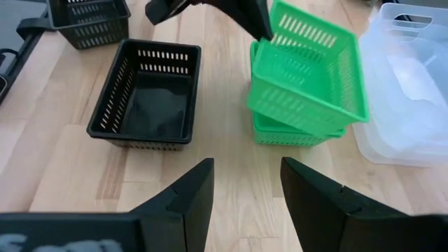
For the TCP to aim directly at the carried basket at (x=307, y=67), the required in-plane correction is 9.4 centimeters right and 2.6 centimeters up.
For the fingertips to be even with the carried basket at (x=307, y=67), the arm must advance 20.7 centimeters.
